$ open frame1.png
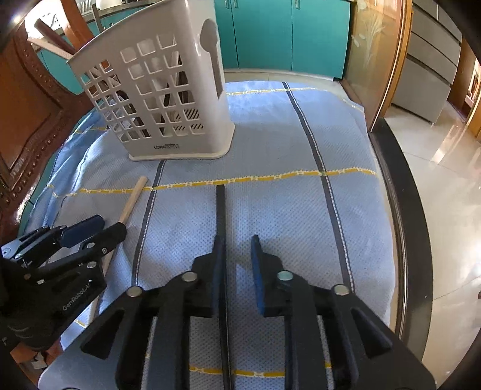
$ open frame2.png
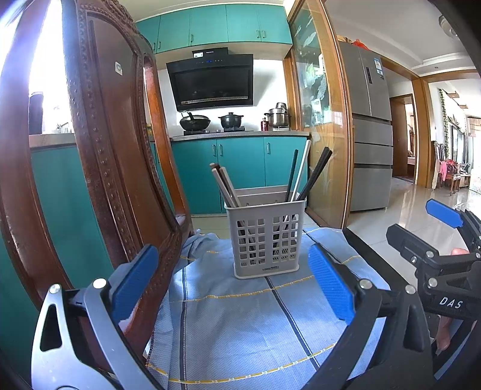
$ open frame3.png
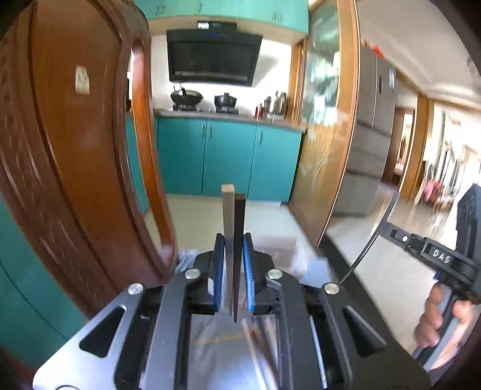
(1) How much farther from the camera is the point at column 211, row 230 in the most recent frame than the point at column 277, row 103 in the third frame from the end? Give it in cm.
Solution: 109.1
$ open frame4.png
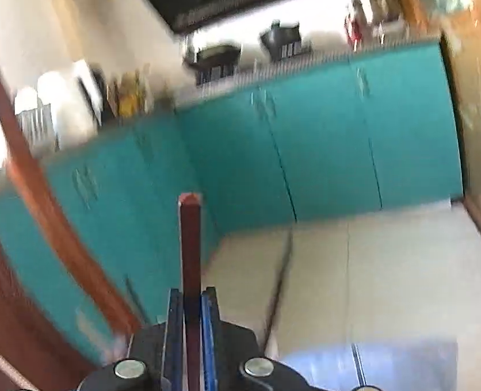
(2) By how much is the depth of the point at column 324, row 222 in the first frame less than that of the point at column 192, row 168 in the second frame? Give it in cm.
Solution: 149.2
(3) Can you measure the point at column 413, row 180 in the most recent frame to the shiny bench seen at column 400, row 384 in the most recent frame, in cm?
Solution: 132.4
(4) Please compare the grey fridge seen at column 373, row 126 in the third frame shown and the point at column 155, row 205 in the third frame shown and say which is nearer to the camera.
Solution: point at column 155, row 205 in the third frame shown
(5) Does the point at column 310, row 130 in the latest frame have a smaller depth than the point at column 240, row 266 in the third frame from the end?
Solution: no
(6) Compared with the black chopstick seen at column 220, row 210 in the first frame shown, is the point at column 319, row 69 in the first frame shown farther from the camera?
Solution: yes
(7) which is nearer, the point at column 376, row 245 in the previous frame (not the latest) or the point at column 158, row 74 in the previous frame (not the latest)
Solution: point at column 376, row 245 in the previous frame (not the latest)
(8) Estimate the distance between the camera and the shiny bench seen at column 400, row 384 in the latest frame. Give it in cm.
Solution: 35.9
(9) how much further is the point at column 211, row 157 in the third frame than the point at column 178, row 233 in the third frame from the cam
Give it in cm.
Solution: 31.9
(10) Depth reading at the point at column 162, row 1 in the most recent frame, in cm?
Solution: 170.2
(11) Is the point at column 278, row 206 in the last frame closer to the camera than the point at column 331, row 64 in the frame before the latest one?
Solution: no
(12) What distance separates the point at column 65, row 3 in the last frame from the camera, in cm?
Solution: 161.1
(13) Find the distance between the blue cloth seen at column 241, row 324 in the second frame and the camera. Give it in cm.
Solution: 24.7
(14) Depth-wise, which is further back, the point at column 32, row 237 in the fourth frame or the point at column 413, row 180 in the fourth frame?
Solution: point at column 413, row 180 in the fourth frame
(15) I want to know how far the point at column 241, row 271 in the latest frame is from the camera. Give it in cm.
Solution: 157.5
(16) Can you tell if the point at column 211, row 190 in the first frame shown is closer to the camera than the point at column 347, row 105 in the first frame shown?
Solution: yes
